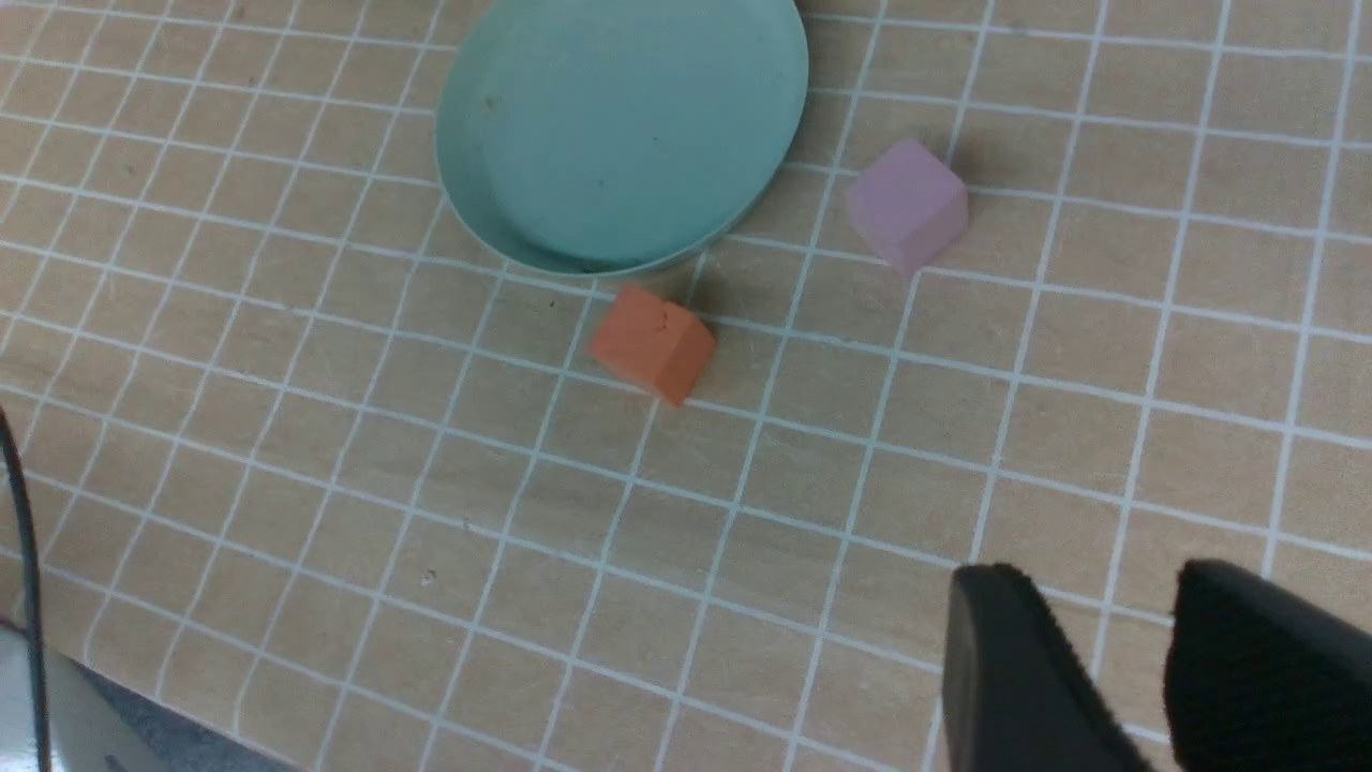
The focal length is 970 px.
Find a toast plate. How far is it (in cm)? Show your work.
Location: (622, 105)
Endpoints: (435, 137), (792, 137)
Size in pixels = 792 - 435 = 357 px
Real size ≈ 17.8 cm
Distance = focal length * real size / size in pixels = 970 * 17.8 / 357 = 48.4 cm
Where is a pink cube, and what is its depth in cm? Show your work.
Location: (907, 196)
Endpoints: (872, 165), (944, 247)
Size in pixels = sqrt((944 - 872)^2 + (247 - 165)^2) = 109 px
Real size ≈ 4.5 cm
Distance = focal length * real size / size in pixels = 970 * 4.5 / 109 = 40.0 cm
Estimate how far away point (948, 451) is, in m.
0.383
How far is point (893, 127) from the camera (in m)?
0.434
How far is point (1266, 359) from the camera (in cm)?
36.1
